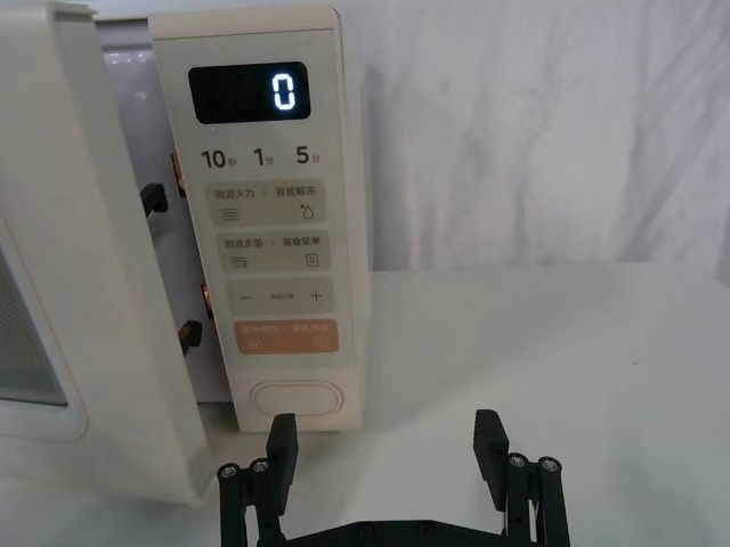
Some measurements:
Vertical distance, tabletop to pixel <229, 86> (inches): 8.7
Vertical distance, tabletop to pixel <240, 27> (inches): 9.6
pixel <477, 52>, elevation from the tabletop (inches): 8.9
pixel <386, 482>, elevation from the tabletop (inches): 0.0
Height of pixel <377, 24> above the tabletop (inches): 10.2
